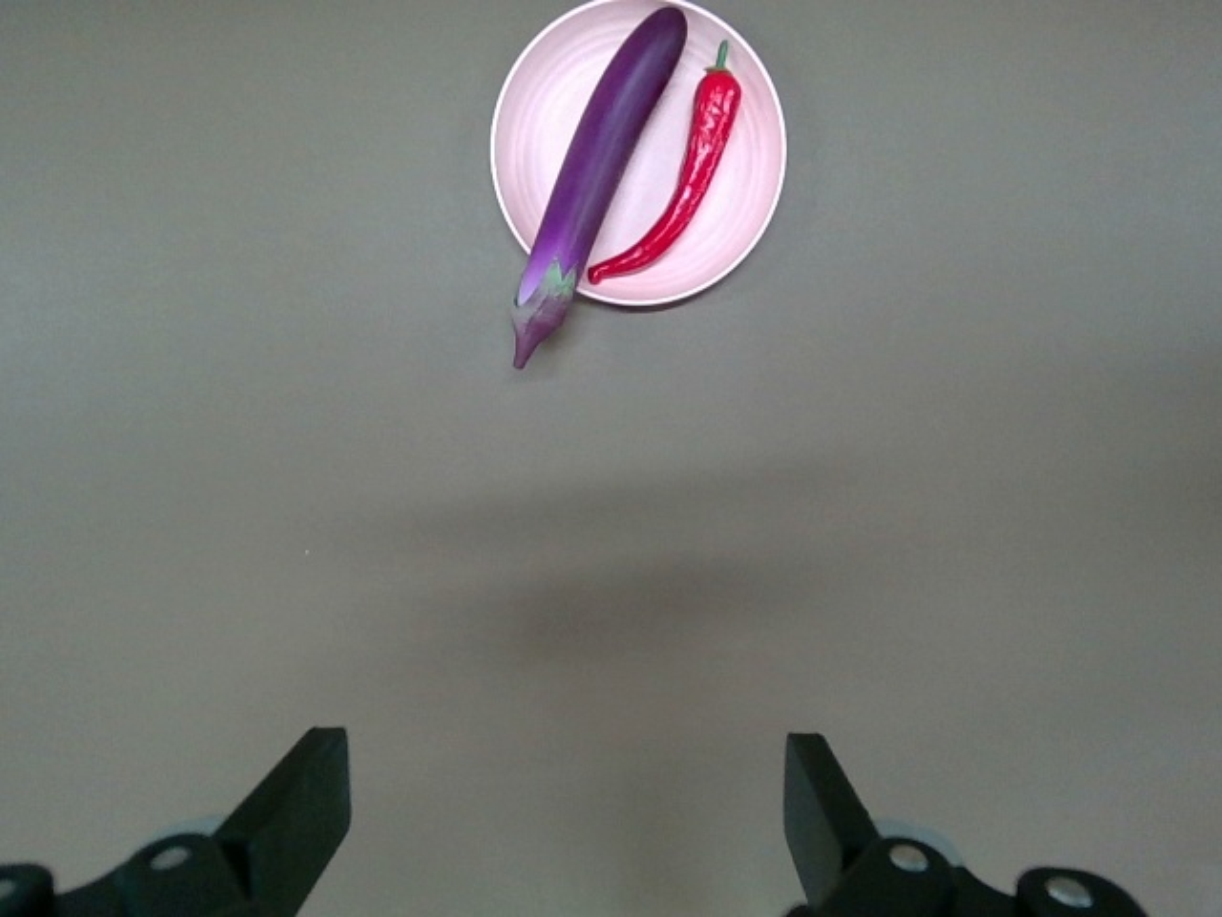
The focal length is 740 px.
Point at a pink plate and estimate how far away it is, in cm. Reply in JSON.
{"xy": [537, 115], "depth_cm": 50.1}
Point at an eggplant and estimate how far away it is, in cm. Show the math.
Location: (594, 174)
Endpoints: (560, 172), (614, 196)
Size in pixels = √((614 - 560)² + (196 - 172)²) = 59 px
Actual size ≈ 3.8 cm
Distance = focal length × actual size / size in pixels = 740 × 3.8 / 59 = 47.7 cm
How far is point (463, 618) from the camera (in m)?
0.574
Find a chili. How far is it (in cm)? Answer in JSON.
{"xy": [684, 182], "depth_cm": 49.8}
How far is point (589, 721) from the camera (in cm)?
58.9
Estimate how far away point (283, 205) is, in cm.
51.9
